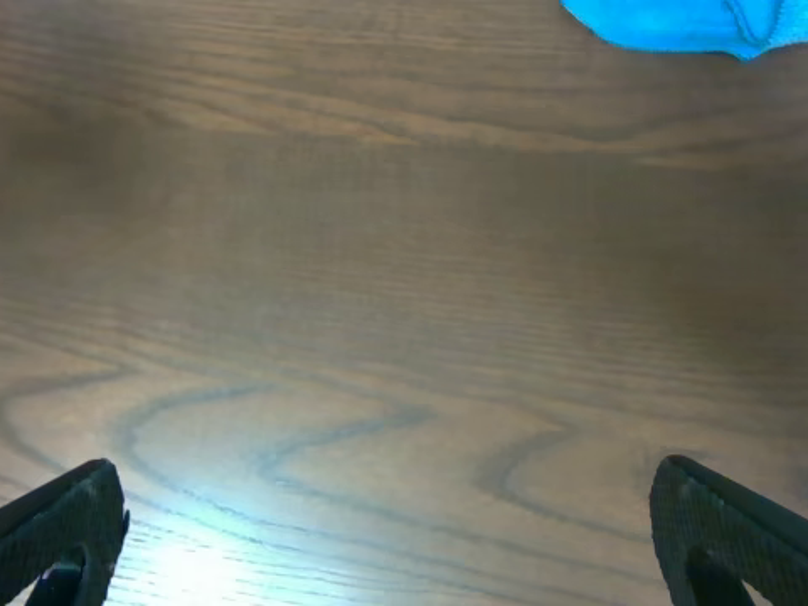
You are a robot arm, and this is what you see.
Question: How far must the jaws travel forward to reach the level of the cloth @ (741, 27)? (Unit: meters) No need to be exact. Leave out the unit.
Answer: 0.32

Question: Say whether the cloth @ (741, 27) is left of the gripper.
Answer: no

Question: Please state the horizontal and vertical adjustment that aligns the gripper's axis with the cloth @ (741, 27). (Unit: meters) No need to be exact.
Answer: right: 0.23, then up: 0.09

